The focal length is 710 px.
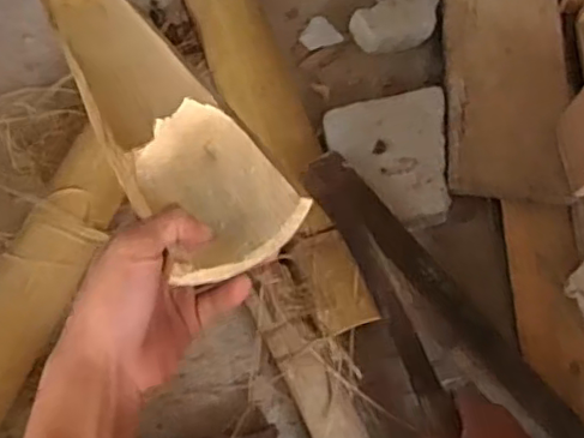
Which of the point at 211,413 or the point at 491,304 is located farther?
the point at 491,304

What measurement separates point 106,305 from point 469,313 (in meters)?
0.61

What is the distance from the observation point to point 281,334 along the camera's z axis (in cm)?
89.2

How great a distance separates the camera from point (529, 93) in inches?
41.42

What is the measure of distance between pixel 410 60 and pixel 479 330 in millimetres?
477

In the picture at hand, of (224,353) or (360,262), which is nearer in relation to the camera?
(360,262)

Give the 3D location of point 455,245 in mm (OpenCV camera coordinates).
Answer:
(234, 37, 1034)

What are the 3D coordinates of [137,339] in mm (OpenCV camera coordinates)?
(-87, 66, 404)

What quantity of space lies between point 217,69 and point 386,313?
0.53m

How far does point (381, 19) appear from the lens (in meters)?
1.13

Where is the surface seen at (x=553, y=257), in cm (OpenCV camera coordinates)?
(36.7, 5.2, 101.6)

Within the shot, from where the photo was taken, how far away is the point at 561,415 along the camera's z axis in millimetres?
884

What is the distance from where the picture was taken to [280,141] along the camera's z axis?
3.396 feet

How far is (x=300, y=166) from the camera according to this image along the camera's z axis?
1.02 metres

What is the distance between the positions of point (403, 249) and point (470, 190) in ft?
0.57

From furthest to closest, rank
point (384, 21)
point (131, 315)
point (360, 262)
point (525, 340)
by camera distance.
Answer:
point (384, 21), point (525, 340), point (360, 262), point (131, 315)

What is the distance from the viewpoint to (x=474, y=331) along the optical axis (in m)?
0.91

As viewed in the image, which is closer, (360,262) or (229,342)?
(360,262)

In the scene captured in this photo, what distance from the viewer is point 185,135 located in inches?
19.93

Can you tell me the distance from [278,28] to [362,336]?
0.57m

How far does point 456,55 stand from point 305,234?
0.38 metres

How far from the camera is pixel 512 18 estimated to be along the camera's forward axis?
1104 mm

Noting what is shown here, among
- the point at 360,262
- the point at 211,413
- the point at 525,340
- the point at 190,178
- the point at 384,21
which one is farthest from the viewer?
the point at 384,21
